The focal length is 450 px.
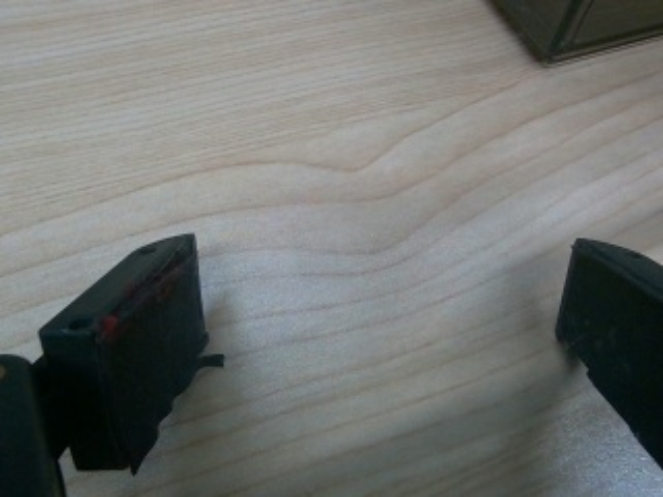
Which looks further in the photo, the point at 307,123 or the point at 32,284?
the point at 307,123

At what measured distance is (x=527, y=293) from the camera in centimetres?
13.0

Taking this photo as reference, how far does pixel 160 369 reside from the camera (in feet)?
0.261

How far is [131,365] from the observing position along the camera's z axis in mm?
71

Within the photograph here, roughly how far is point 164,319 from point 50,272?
0.070 meters

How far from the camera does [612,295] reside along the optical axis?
8.3 cm

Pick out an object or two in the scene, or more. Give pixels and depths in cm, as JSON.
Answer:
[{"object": "box", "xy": [624, 21], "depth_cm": 16.4}]

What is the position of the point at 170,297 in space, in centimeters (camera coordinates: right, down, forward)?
(-3.0, 0.9, 8.4)

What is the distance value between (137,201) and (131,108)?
0.127ft

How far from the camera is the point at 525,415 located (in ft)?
0.380

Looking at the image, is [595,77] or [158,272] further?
[595,77]

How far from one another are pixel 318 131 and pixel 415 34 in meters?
0.062

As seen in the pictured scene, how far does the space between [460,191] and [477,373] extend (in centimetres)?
5.8

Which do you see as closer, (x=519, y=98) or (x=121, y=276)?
(x=121, y=276)

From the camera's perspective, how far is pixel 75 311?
6.8cm

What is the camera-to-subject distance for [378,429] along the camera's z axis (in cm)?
11.4

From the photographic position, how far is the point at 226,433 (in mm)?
113

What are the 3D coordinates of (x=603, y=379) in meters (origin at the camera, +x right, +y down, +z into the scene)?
(0.052, 0.025, 0.085)
